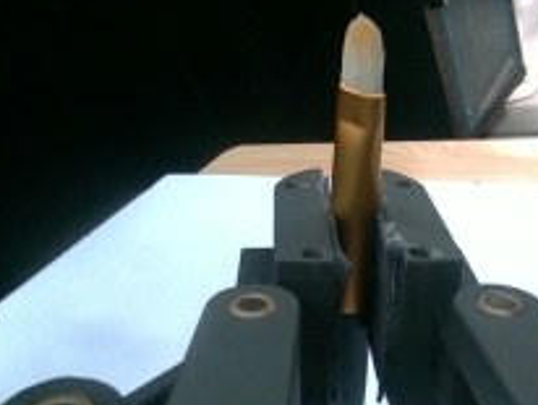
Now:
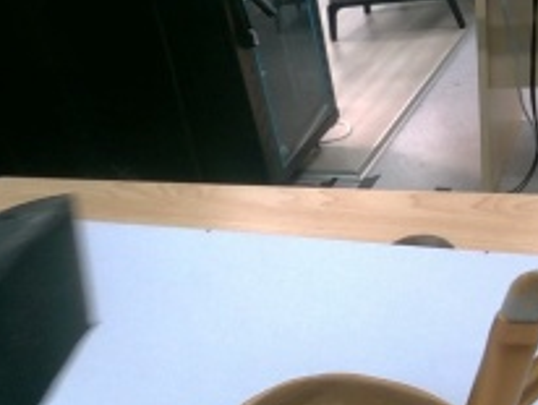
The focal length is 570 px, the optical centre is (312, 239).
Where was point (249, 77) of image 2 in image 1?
[437, 38]
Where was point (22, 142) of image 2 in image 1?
[224, 118]
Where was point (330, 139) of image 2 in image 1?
[516, 99]
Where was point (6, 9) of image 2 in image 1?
out of view
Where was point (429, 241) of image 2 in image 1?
out of view
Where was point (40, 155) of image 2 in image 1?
[240, 129]
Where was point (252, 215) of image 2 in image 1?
[511, 167]
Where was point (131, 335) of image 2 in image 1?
hidden
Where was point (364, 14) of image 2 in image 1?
out of view
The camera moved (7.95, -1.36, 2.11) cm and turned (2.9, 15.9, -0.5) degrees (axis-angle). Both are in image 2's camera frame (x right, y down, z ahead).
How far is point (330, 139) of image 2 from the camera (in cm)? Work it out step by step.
In image 1: (516, 99)
Lens distortion: small
Without the rotation = (516, 99) rotated by (-2.9, -15.9, 0.5) degrees = (350, 137)
Disparity in x = 350 - 330 = 20 px
Pixels from centre = 350 - 312 = 38 px
Depth = (focal length × move right - pixels from centre × move ahead) / disparity = (570 × 7.95 - 38 × 2.11) / 20 = (4531.5 - 80.18) / 20 = 4451.32 / 20 = 222.6 cm
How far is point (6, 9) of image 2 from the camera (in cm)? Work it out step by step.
In image 1: out of view, so can't triangulate
Depth ≈ 137.3 cm
